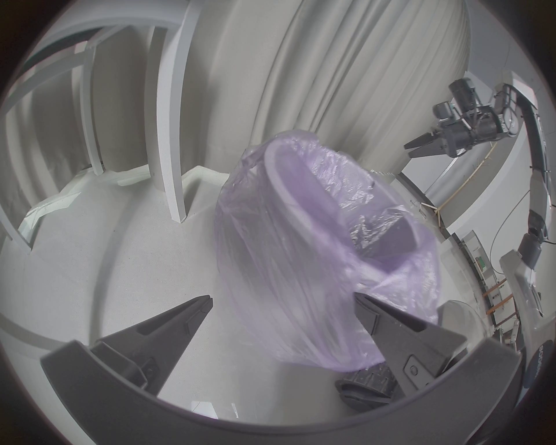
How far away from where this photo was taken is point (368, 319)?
0.064 meters

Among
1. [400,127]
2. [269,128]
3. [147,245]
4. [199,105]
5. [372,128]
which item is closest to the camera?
[147,245]

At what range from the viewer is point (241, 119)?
33.3 cm

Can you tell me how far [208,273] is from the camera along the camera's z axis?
270 millimetres

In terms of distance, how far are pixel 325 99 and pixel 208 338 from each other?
0.652 metres

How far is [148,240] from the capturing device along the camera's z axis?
0.258m

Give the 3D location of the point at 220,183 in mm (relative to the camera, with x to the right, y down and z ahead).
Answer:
(-182, -128, 456)

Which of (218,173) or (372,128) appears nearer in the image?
(218,173)

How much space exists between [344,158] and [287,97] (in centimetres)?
27.2

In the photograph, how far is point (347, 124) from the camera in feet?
2.017

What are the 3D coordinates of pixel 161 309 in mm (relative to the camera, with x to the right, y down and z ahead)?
(-200, 149, 196)

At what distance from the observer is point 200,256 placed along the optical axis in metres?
0.285

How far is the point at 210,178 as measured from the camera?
0.449 metres

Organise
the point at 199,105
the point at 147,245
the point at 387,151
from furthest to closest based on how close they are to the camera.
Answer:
1. the point at 387,151
2. the point at 199,105
3. the point at 147,245

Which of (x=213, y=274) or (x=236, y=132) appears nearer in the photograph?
(x=213, y=274)

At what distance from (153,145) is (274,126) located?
1.094 ft

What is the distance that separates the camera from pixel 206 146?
1.259 ft

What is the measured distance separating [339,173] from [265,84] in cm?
27.5

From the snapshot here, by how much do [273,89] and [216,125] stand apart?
7.85 inches

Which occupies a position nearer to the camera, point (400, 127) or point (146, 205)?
point (146, 205)

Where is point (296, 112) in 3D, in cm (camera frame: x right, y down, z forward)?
(5.5, -32.4, 38.0)

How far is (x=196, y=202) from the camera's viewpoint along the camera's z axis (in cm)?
36.9

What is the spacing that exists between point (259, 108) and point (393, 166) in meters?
2.040
